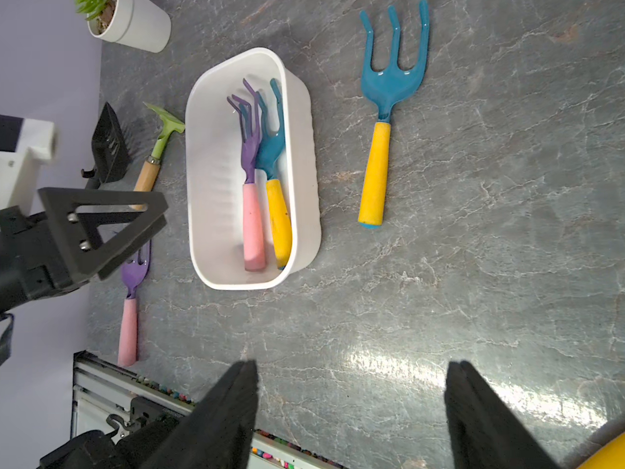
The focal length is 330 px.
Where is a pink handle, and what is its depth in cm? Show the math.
Location: (255, 261)
Edge pixels: (249, 184), (255, 270)
Apparent size = √((255 - 249)² + (270 - 184)²) = 86 px
True size ≈ 10.0 cm
Depth = focal length · true size / apparent size = 330 · 10.0 / 86 = 38.4 cm
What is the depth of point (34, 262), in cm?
23.2
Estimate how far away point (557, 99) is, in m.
0.279
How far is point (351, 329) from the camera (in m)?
0.358
